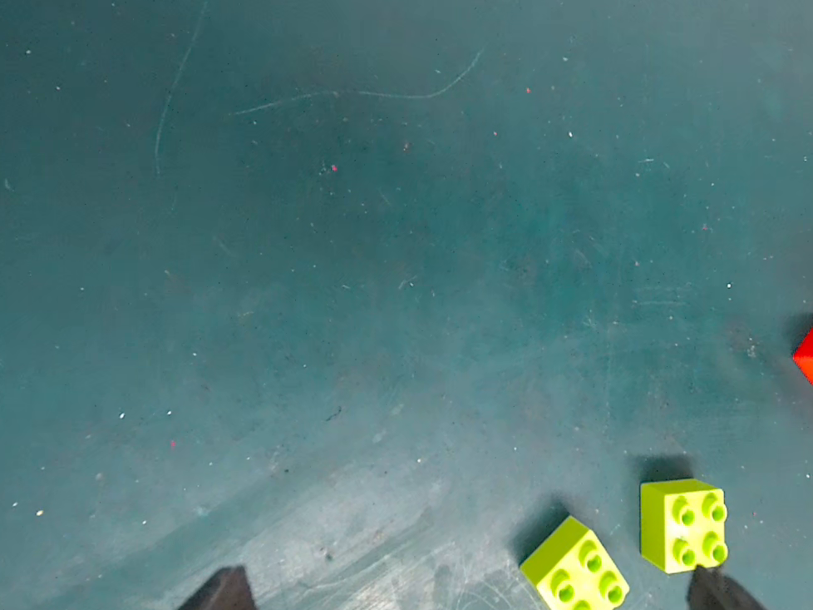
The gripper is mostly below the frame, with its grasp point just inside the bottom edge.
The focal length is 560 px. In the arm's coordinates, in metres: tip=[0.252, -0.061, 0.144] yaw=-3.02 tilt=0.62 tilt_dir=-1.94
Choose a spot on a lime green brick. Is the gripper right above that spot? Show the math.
Lime green brick: at (575, 574)
Spot straight below the gripper: (367, 453)
Error right in the picture ≈ 0.084 m
Error up in the picture ≈ -0.050 m
Picture right, in the arm's axes = (cos(yaw), sin(yaw)) = (cos(-3.02), sin(-3.02)) = (-0.993, -0.121)
Picture up, in the arm's axes = (-sin(yaw), cos(yaw)) = (0.121, -0.993)
Move = error right · picture right + error up · picture up = 0.084 · (-0.993, -0.121) + (-0.050) · (0.121, -0.993) = (-0.089, 0.039) m
Target = tip + move = (0.252, -0.061) + (-0.089, 0.039) = (0.163, -0.022) m
Distance to move = √((-0.089)² + 0.039²) = 0.097 m
Lined up (within 0.02 m)? 0.097 ≥ 0.02, so no
